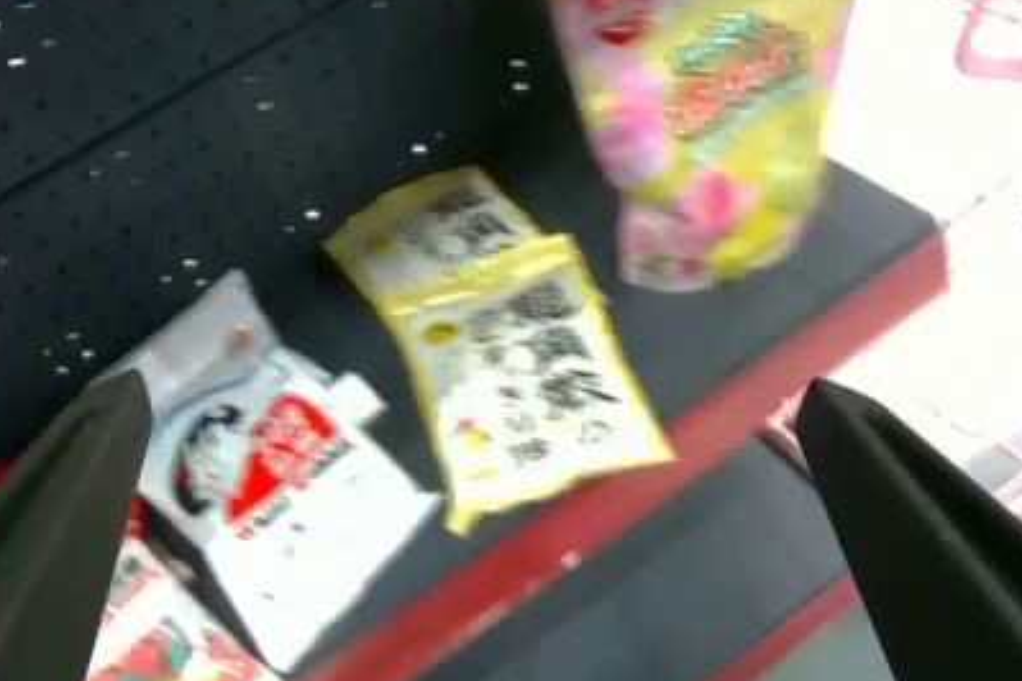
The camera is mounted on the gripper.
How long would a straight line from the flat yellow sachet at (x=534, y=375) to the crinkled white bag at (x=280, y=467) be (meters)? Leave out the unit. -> 0.165
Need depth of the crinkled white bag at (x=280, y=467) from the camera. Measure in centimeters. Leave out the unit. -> 50.9
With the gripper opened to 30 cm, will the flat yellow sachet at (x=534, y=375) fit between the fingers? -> yes
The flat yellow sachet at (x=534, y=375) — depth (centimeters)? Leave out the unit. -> 52.3
